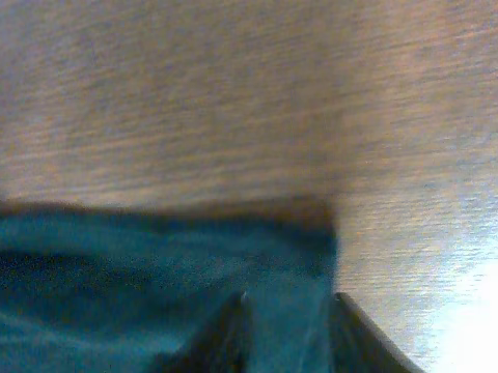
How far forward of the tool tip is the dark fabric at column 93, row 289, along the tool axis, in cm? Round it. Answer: Close to 5 cm.
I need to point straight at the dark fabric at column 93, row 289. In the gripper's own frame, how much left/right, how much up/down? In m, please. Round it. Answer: The gripper should go 0.09 m left and 0.04 m down.
